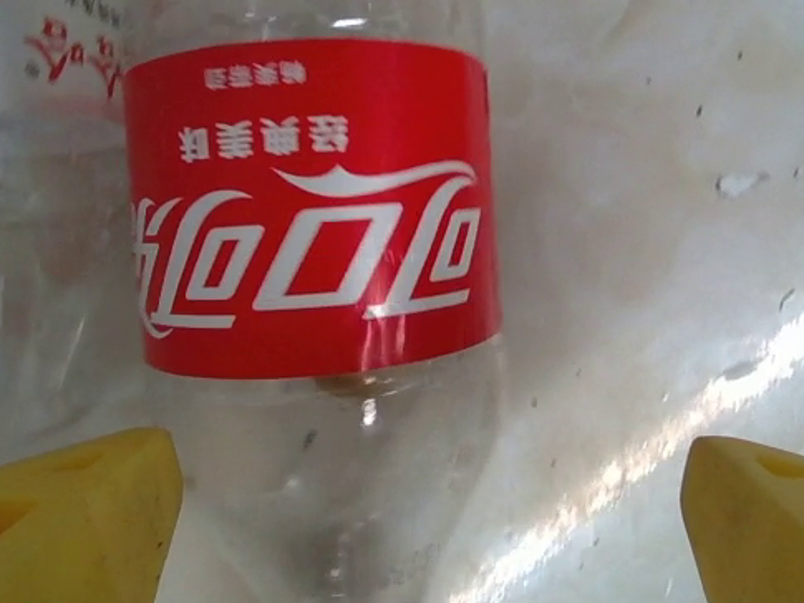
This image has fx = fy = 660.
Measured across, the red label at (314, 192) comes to 5.4 cm.
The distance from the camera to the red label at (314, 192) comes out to 8.7 cm.
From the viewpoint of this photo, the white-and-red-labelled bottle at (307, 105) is 8.6 cm away.
